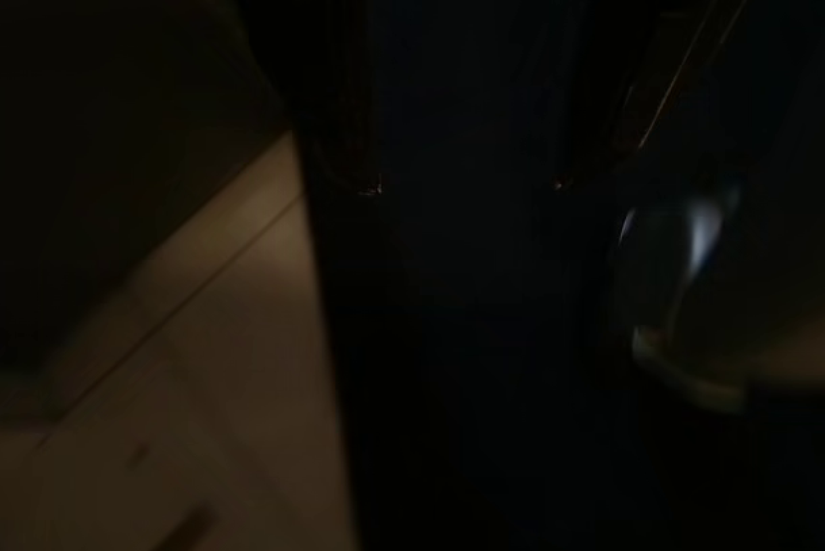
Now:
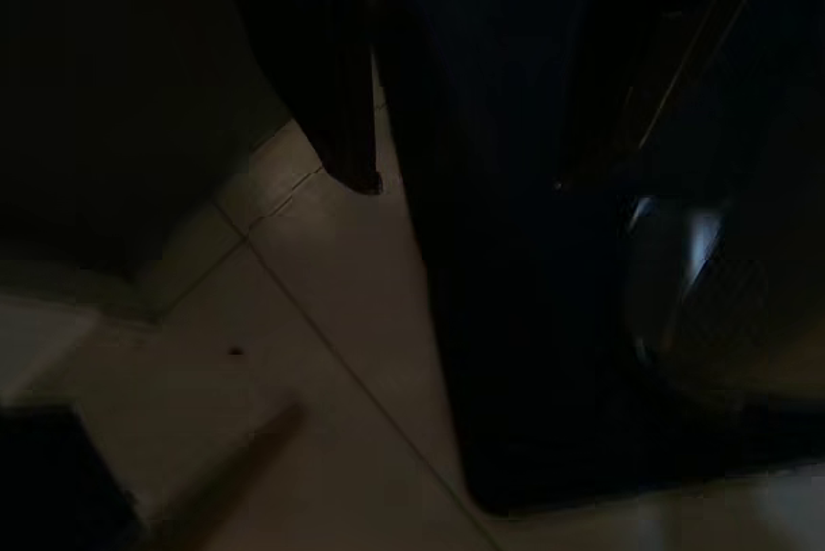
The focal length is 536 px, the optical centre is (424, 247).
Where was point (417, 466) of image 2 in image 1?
out of view
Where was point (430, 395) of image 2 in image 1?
[347, 544]
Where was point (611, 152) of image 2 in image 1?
on the gripper
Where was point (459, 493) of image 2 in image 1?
out of view
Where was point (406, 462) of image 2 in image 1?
out of view
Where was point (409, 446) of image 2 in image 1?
out of view
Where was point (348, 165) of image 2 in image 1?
on the gripper
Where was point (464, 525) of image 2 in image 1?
out of view
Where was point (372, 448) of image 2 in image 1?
out of view
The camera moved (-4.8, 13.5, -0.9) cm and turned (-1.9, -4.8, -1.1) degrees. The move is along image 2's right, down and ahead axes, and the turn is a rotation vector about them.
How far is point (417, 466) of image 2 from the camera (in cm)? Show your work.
In image 1: out of view, so can't triangulate
Estimated depth ~ 59.5 cm
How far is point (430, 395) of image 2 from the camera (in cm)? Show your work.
In image 1: (347, 544)
Lens distortion: small
Without the rotation = (347, 544) rotated by (1.9, 4.8, 1.1) degrees = (388, 518)
Disparity in y = 518 - 395 = 123 px
Pixels from centre = 518 - 247 = 271 px
Depth = (focal length * move down - pixels from centre * move ahead) / disparity = (536 * 13.5 - 271 * (-0.9)) / 123 = (7236 - (-243.9)) / 123 = 7479.9 / 123 = 60.8 cm
